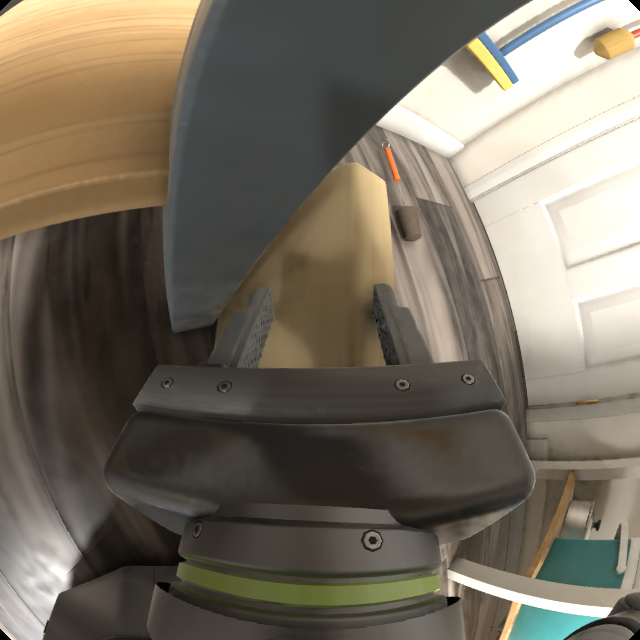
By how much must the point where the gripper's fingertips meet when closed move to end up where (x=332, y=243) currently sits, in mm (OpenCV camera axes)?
(8, -43, 25)

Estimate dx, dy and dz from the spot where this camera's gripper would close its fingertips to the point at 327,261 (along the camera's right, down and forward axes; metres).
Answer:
(0.004, -0.029, 0.024)

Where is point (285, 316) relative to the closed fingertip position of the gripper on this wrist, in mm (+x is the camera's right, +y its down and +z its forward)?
(-28, 10, 41)

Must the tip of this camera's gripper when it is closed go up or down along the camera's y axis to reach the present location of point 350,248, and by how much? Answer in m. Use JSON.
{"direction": "up", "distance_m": 0.036}

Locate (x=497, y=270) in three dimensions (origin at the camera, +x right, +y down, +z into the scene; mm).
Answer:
(621, -173, 785)

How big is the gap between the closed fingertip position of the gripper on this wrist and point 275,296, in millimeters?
68

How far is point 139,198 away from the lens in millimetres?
70

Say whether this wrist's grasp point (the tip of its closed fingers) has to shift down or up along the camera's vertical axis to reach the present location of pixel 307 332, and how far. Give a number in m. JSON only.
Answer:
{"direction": "down", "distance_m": 0.021}

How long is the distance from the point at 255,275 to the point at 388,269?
127 millimetres

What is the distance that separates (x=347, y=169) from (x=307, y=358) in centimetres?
15.6

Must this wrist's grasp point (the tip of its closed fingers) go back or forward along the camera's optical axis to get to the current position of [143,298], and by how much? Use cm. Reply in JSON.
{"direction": "forward", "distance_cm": 9.9}

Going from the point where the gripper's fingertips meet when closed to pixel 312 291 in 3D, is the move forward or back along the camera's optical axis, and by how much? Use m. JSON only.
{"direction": "forward", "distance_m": 0.027}

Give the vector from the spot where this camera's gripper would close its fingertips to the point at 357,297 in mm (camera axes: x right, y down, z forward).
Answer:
(22, -1, 1)

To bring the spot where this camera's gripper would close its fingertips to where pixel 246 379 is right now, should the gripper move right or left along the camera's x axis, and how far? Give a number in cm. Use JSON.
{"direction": "left", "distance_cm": 2.3}

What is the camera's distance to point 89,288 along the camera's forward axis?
0.749 ft

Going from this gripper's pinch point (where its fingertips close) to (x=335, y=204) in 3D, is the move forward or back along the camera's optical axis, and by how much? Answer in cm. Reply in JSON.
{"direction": "forward", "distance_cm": 3.4}

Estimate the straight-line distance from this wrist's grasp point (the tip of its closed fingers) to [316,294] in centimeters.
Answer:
2.4

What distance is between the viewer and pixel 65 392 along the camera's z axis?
19.2 cm

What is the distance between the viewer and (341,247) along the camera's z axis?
0.595 ft

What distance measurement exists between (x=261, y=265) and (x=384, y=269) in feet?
0.390
